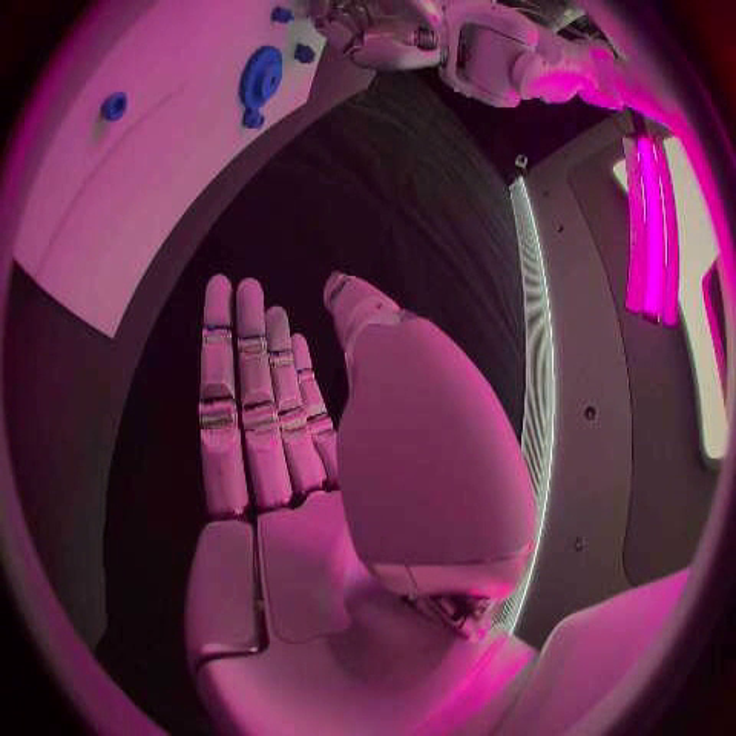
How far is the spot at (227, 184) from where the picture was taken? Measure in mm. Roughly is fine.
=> 203
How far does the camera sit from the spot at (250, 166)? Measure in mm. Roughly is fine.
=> 230
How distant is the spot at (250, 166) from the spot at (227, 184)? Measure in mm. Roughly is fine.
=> 55
